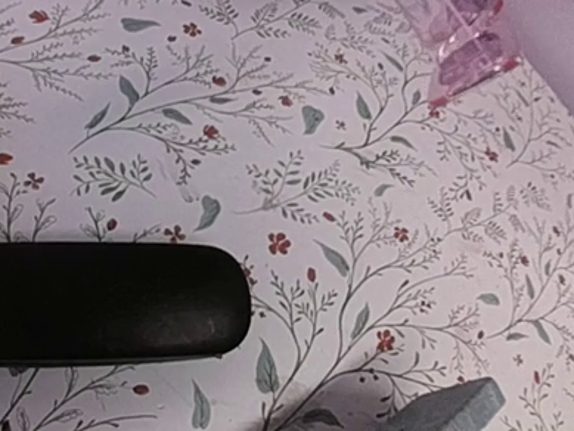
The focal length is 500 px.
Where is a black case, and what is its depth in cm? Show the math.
Location: (95, 301)
Edge pixels: (96, 242), (96, 365)
Size in pixels = 365 - 242 = 123 px
Real size ≈ 6.1 cm
Distance from the camera = focal length × real size / size in pixels = 500 × 6.1 / 123 = 24.8 cm
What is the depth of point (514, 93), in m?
0.534
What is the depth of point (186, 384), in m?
0.261
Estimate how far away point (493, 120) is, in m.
0.484
